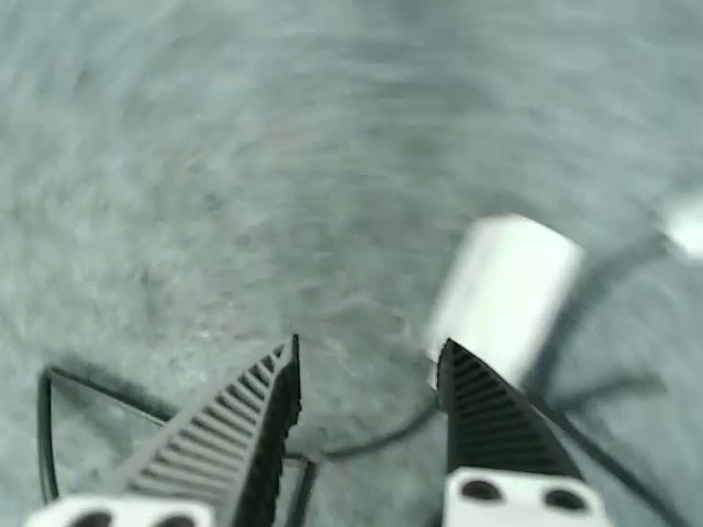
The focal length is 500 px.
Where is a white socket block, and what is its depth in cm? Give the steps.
Position in the image: (511, 279)
Edges: (448, 276), (553, 321)
Span in the image = √((553 - 448)² + (321 - 276)²) = 114 px
Real span ≈ 3.6 cm
Depth = focal length · real span / span in the image = 500 · 3.6 / 114 = 15.8 cm
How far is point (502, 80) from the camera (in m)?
0.14
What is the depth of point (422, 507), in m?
0.15
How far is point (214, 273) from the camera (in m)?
0.14
